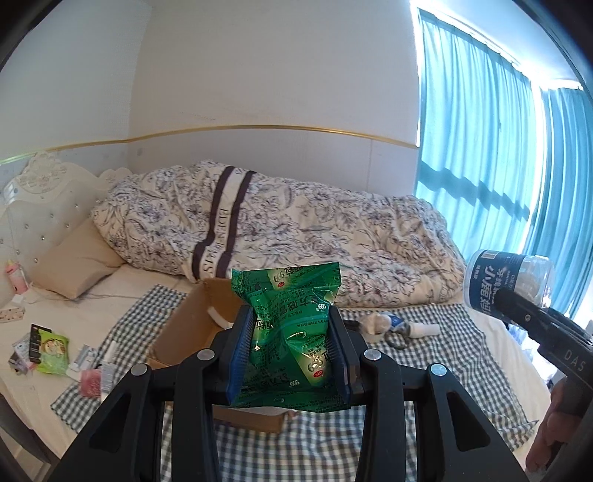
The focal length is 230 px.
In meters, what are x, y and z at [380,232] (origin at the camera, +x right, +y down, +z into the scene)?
(0.356, -0.083, 0.827)

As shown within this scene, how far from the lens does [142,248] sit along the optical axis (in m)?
0.706

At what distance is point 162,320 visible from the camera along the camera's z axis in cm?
54.5

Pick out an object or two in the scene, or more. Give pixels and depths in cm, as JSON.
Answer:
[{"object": "green foil medicine packet", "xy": [287, 334], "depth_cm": 9.8}, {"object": "open cardboard box", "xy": [193, 326], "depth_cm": 45.0}]

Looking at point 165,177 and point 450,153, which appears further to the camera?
point 450,153

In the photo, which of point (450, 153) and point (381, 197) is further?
point (450, 153)

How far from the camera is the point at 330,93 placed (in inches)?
43.87

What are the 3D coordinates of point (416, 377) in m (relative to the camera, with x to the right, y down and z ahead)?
(0.048, 0.046, 0.066)

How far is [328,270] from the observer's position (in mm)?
120

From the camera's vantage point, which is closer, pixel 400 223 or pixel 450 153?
pixel 400 223

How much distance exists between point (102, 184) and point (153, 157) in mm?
438

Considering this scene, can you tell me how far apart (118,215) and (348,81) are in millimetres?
1425

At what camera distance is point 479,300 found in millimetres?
141

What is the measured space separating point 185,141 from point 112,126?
2.066 ft

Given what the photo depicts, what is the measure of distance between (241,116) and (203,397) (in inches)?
58.66

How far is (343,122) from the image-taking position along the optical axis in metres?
1.182

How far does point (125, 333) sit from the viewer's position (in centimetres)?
46.7

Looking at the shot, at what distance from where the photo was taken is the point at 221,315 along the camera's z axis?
54.9 cm
